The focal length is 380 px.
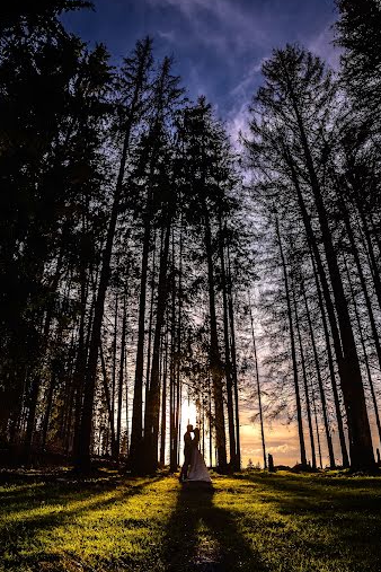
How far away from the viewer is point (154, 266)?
21.1 m

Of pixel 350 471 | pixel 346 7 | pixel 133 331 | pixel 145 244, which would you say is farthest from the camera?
pixel 133 331

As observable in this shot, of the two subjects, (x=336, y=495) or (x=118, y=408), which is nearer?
(x=336, y=495)

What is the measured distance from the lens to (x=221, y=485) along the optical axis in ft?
42.9

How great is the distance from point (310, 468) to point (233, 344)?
30.2 feet

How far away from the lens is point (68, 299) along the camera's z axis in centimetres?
1096

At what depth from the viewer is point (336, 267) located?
14653 mm

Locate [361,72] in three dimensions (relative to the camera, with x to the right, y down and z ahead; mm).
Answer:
(4628, -5770, 10160)

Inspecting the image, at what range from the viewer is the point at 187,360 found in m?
16.4

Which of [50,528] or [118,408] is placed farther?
[118,408]

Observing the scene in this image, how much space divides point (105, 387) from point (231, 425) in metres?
8.57

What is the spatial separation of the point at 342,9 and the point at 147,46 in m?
11.6

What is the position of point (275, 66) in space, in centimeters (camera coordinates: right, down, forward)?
(391, -1010, 1731)

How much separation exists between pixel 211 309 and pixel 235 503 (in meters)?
10.0

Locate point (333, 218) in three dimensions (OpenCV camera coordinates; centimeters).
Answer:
(404, -191, 1061)

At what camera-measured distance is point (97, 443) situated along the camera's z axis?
44.9 m

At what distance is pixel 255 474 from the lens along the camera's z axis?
19403mm

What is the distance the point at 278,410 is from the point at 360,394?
36.0 ft

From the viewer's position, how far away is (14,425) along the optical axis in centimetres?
2149

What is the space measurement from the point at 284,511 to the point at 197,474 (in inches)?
214

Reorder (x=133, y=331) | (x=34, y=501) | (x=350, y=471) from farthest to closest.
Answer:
(x=133, y=331), (x=350, y=471), (x=34, y=501)

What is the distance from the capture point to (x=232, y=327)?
2113 cm

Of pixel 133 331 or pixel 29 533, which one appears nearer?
pixel 29 533
